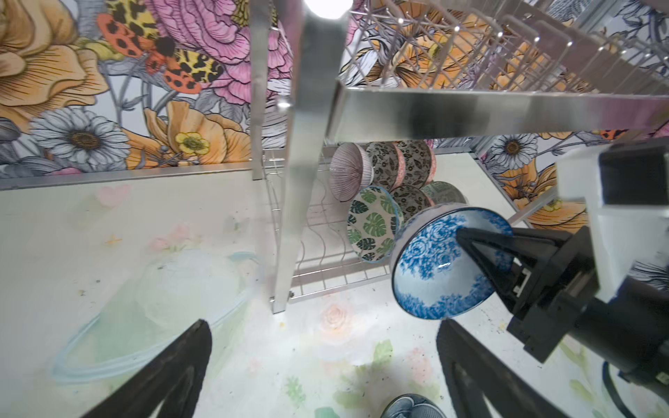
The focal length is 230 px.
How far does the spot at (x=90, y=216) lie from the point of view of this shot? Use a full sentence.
Relative to the camera, the spot at (x=90, y=216) sits at a depth of 40.4 cm.
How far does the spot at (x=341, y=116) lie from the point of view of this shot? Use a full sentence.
Relative to the camera, the spot at (x=341, y=116) sits at a depth of 11.7 cm.
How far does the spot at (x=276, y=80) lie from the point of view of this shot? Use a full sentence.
Relative to the camera, the spot at (x=276, y=80) sits at a depth of 43.6 cm.
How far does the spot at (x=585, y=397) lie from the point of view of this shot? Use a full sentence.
Relative to the camera, the spot at (x=585, y=397) sits at a depth of 40.4 cm.
